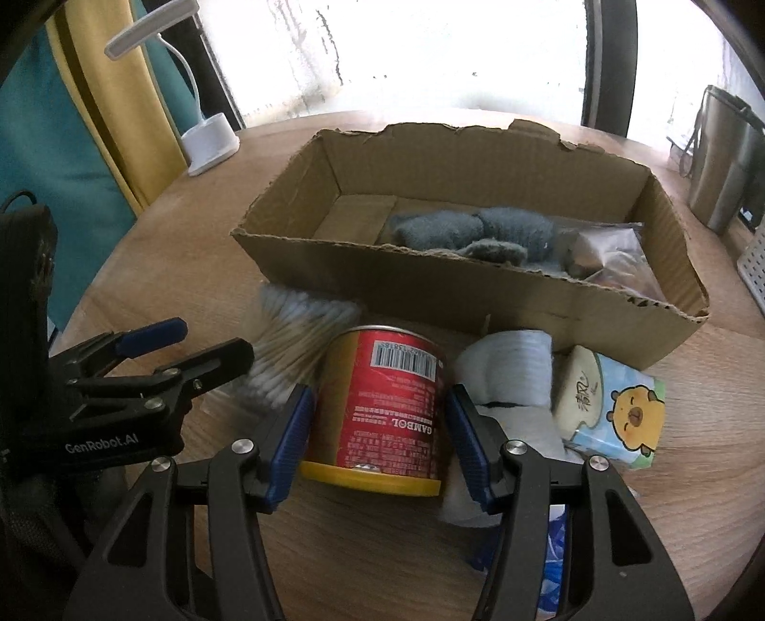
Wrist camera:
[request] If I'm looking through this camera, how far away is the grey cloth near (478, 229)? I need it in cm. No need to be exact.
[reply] 15
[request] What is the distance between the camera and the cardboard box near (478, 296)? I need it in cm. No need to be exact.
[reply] 12
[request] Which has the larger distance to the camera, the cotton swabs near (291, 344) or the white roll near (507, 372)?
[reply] cotton swabs
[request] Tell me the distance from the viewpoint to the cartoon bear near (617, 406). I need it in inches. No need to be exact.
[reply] 4
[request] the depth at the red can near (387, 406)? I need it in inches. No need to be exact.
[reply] 4
